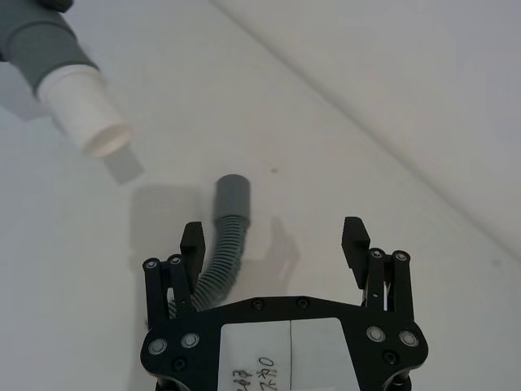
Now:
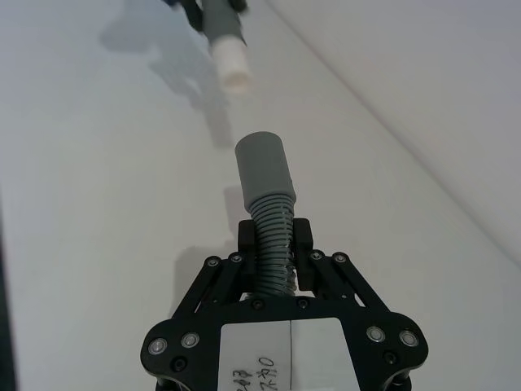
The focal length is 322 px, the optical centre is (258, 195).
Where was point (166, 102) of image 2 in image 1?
[37, 146]
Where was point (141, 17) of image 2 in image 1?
out of view
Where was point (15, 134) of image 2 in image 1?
out of view
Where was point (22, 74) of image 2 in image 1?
out of view
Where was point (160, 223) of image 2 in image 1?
[57, 335]
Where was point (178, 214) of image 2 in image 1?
[81, 314]
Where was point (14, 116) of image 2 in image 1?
out of view
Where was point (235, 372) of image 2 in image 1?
on the gripper
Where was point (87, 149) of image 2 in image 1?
out of view
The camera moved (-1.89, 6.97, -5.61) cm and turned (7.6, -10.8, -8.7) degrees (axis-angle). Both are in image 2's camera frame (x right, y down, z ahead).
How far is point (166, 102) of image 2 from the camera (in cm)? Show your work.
Same point in image 1: (37, 146)
Lens distortion: small
With the camera's turn undone = (37, 146) rotated by (-7.6, 10.8, 8.7) degrees = (125, 167)
Disparity in y = 167 - 102 = 65 px
Pixels from centre = 167 - 195 = -28 px
Depth = (focal length * move down - pixels from centre * move ahead) / disparity = (322 * 6.97 - (-28) * (-5.61)) / 65 = (2244.34 - 157.08) / 65 = 2087.26 / 65 = 32.1 cm
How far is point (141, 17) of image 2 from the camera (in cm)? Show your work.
Same point in image 1: out of view, so can't triangulate
Estimated depth: about 38.4 cm
